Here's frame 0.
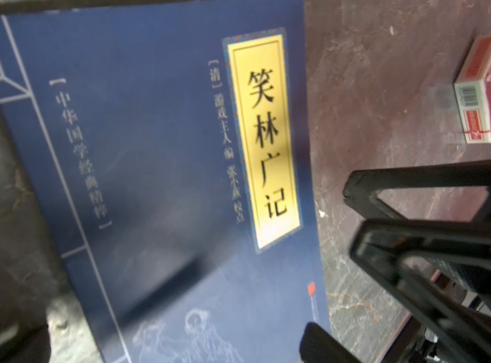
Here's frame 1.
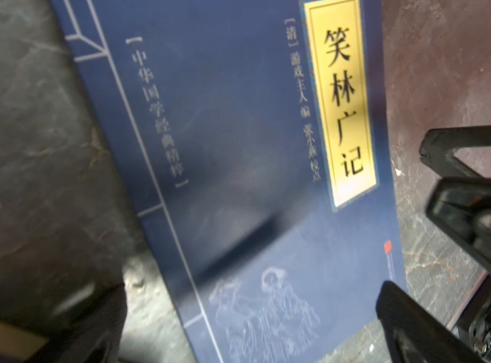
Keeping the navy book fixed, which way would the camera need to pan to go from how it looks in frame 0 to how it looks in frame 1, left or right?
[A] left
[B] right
A

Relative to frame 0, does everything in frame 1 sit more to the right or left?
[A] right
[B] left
A

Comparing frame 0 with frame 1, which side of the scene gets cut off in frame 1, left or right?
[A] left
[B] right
B

